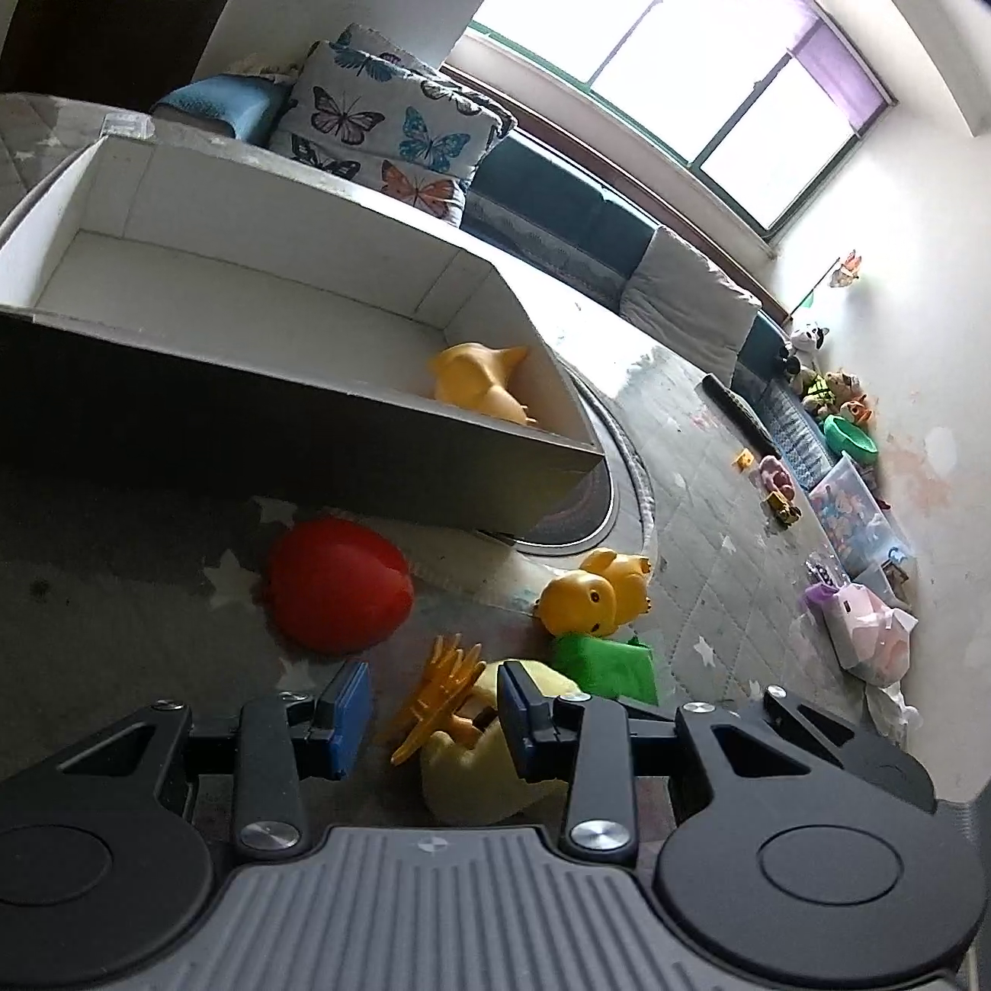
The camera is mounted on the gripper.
Operator: Tap the red ball on its side nearest the green block at 607,668. Does it scoot left or right as the camera sees it?
Robot: left
Operator: If I tell you to grab whichever is farther left in the image, which do you take, the yellow plush chick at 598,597 or the red ball?
Robot: the red ball
